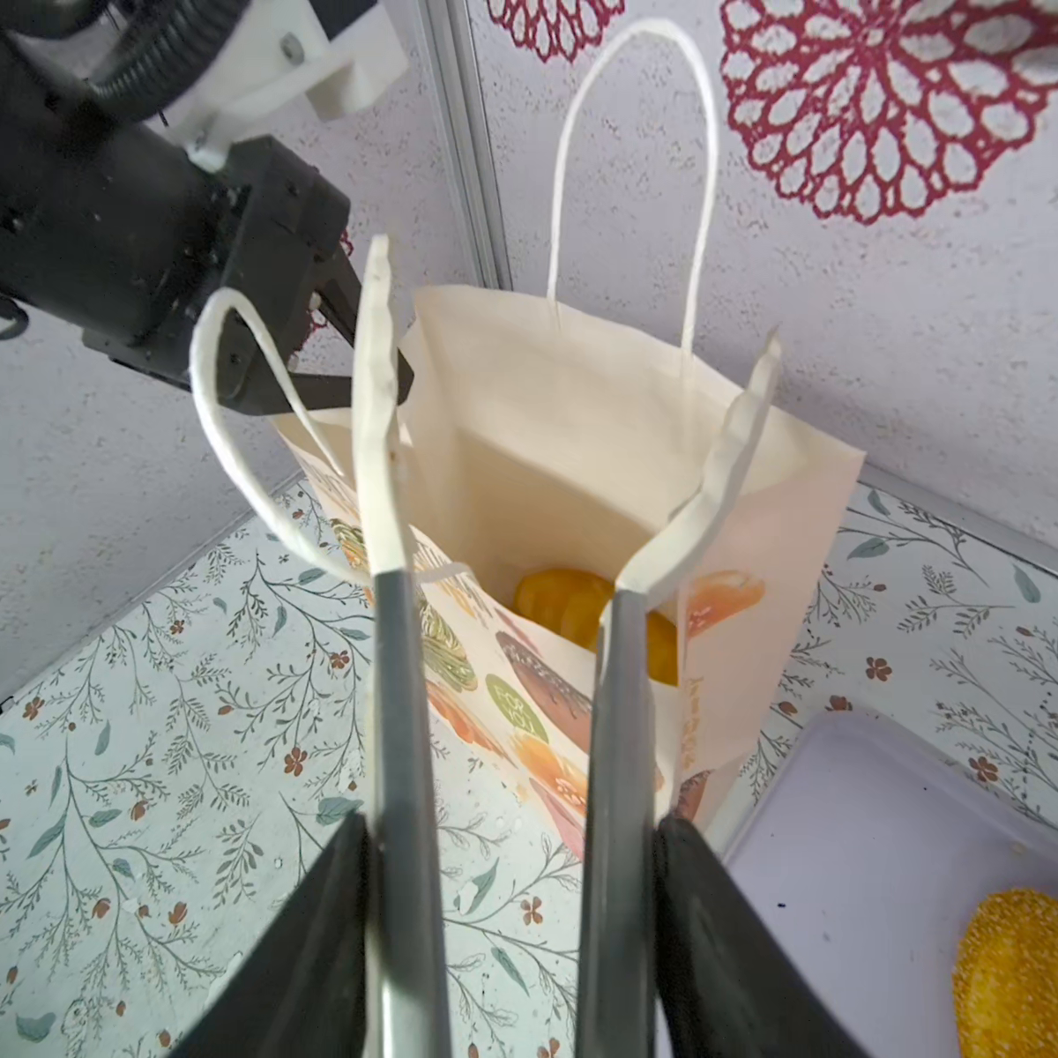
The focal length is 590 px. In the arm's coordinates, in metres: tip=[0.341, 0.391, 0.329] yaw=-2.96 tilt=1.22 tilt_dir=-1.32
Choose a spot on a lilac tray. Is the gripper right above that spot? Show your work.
Lilac tray: pixel (870, 825)
Going straight down, the gripper lands at: (621, 1021)
Offset right in the image ~ 0.157 m
Offset up in the image ~ 0.080 m
Image right, in the arm's axes = (cos(yaw), sin(yaw)) = (cos(-2.96), sin(-2.96)) = (-0.984, -0.181)
Image up, in the arm's axes = (-sin(yaw), cos(yaw)) = (0.181, -0.984)
Move = offset right * image right + offset up * image up = 0.157 * (-0.984, -0.181) + 0.080 * (0.181, -0.984) = (-0.140, -0.107) m
Target = tip + move = (0.341, 0.391) + (-0.140, -0.107) = (0.201, 0.284) m
Length of the move = sqrt((-0.140)**2 + (-0.107)**2) = 0.176 m
Lined up (within 0.02 m)? 0.176 >= 0.02, so no
